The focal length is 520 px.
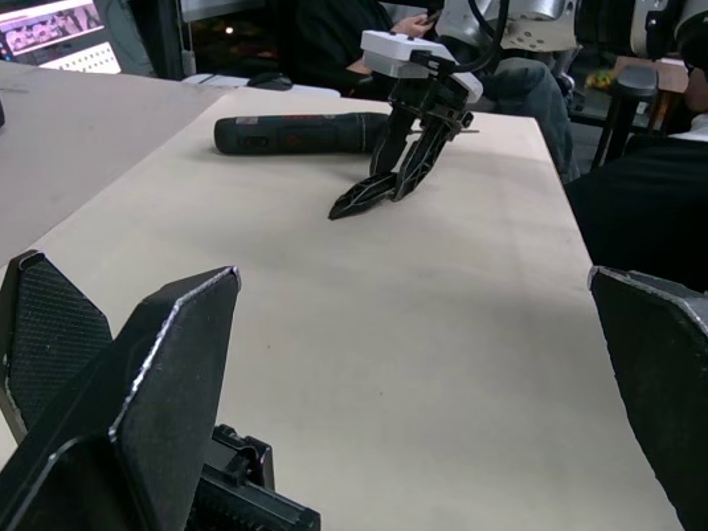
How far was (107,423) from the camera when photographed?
0.058 m

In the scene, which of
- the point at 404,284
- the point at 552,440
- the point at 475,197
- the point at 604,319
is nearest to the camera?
the point at 604,319

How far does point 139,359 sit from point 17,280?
76 millimetres

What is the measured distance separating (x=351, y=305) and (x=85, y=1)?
2.996 ft

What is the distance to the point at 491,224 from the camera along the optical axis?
0.421 meters

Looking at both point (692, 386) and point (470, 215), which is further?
point (470, 215)

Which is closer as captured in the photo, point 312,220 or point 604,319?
point 604,319

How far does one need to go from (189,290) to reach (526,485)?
0.202 m

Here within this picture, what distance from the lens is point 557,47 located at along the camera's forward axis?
0.388 meters

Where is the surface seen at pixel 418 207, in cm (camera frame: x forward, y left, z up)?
(43.7, -5.5, 4.9)

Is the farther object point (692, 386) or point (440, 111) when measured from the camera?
point (440, 111)

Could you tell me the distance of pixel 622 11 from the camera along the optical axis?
34.7 cm

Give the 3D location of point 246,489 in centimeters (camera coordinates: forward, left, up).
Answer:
(15.8, 3.2, -6.7)

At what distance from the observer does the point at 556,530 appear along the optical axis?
0.212 m

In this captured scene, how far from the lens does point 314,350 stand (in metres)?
0.293

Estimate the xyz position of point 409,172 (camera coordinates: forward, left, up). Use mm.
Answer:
(429, -46, 77)

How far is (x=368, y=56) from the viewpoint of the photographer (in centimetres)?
40.7

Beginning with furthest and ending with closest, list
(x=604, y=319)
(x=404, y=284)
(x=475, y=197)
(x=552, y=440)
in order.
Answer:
1. (x=475, y=197)
2. (x=404, y=284)
3. (x=552, y=440)
4. (x=604, y=319)

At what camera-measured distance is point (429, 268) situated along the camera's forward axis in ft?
1.194

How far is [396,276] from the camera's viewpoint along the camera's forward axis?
1.163 ft

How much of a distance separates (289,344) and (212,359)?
21.0cm

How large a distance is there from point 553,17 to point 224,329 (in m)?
0.375

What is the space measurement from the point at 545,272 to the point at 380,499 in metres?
0.215
